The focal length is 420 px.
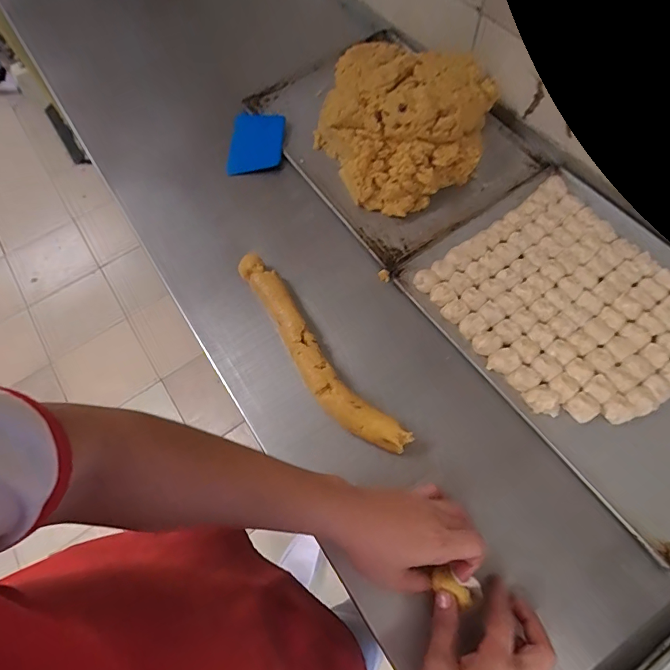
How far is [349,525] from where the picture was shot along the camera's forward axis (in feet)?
1.25

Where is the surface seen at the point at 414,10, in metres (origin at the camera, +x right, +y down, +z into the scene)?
(0.143, -0.580, 0.748)

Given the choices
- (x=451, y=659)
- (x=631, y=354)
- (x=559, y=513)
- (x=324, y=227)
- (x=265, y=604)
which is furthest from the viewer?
(x=324, y=227)

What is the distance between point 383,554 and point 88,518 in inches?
9.59

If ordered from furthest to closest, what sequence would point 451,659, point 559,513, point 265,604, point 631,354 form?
point 631,354 > point 559,513 > point 265,604 > point 451,659

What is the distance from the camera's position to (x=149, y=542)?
0.45m

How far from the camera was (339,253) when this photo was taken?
619mm

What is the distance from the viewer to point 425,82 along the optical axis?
2.043ft

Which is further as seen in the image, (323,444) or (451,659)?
(323,444)

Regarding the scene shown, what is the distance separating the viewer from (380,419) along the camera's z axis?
0.48 meters

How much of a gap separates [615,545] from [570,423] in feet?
0.43

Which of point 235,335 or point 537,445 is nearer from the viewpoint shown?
point 537,445

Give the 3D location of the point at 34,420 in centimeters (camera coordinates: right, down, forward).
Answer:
(-18.0, 5.1, 25.0)

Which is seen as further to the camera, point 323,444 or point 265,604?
point 323,444

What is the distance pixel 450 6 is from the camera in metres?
0.70

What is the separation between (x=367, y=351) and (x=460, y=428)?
0.495ft

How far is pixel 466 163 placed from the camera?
0.64 metres

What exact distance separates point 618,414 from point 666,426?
66 millimetres

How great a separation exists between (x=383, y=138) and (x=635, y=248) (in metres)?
0.38

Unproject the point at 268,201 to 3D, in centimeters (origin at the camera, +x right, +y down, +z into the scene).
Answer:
(-10.7, -21.6, 67.6)

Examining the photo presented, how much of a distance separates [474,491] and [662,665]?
0.688 ft

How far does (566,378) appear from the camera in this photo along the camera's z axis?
501 millimetres

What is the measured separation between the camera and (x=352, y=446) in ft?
1.65
